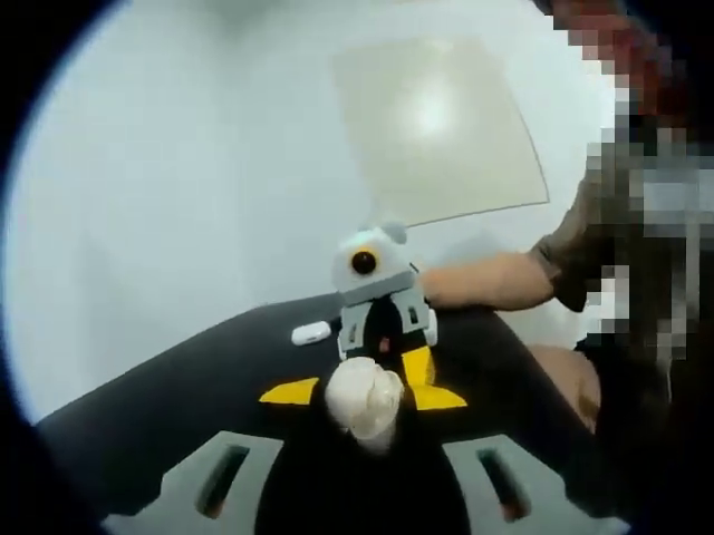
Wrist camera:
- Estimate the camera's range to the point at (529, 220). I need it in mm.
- 594mm
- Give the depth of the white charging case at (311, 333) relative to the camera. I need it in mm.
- 329mm
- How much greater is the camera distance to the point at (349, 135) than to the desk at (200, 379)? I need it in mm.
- 409mm
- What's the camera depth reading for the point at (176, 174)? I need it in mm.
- 504mm
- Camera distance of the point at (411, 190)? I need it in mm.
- 654mm
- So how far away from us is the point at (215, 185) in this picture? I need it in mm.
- 680mm
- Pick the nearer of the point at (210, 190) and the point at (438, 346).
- the point at (438, 346)
